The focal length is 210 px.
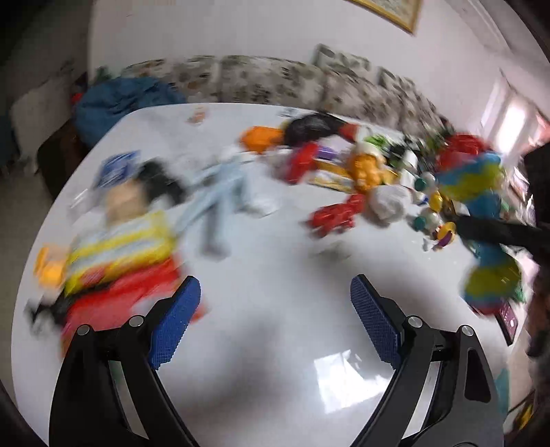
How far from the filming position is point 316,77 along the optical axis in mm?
1306

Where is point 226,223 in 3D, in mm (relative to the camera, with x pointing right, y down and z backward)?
(-52, 0, -218)

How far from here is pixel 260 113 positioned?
1.601 feet

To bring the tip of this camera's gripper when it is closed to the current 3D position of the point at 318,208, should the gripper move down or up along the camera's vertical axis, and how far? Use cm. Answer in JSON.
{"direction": "up", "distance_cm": 5.5}

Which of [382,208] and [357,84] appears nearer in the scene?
[382,208]

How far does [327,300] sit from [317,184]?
6.93 inches

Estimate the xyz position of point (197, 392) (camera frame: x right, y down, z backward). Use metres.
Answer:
(-0.058, 0.124, -0.110)

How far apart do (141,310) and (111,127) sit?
41.56 inches

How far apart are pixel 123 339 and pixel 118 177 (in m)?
0.222

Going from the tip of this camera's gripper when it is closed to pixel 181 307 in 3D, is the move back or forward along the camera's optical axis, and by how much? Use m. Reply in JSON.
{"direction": "back", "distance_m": 0.043}

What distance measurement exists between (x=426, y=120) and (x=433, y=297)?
94.17 inches

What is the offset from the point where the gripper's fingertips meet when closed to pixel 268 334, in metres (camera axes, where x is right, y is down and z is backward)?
(-0.006, 0.055, -0.024)

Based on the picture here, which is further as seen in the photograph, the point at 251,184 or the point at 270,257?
the point at 251,184

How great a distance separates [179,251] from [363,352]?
0.196 meters

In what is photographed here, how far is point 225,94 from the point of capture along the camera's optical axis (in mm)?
1267

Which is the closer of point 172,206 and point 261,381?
point 261,381

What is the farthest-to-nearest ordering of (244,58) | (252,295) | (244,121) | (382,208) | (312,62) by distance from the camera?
(312,62) > (244,58) > (244,121) > (382,208) > (252,295)

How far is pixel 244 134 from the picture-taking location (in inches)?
13.84

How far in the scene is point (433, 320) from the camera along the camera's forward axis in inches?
6.94

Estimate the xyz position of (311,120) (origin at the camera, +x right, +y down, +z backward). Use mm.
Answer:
(54, -159, -297)

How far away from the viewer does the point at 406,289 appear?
0.668ft

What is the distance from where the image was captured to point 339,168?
12.61 inches

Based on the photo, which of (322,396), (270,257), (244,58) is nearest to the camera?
(322,396)

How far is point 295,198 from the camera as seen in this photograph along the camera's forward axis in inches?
10.85

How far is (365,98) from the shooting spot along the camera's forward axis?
1466 millimetres

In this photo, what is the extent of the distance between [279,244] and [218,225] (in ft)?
0.223

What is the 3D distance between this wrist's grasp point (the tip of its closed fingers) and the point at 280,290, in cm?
6.0
